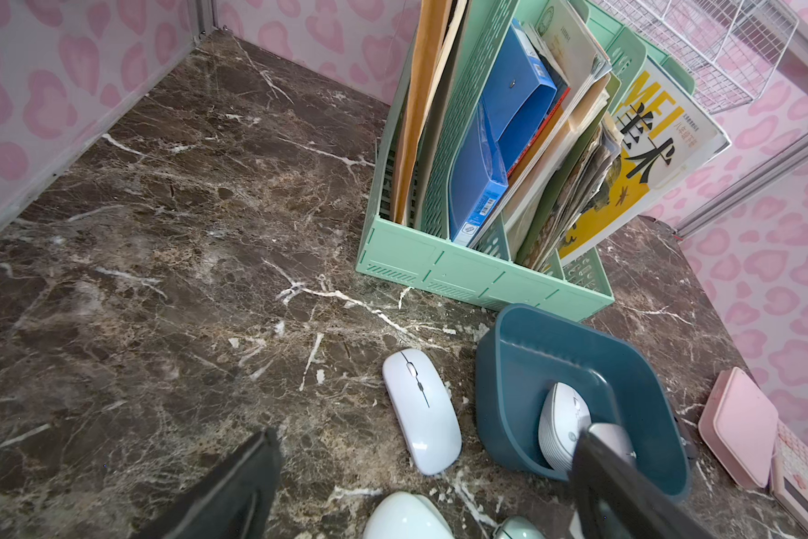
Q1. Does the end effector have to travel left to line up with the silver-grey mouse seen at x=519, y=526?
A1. Nope

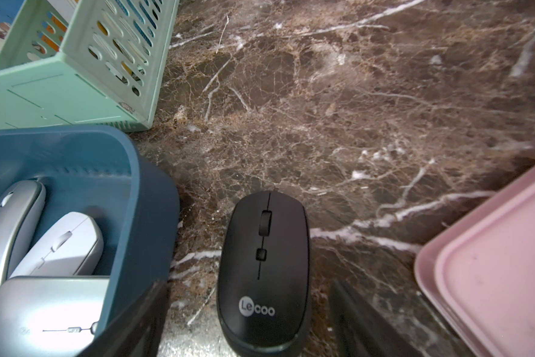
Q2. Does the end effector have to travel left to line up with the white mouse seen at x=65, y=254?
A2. Yep

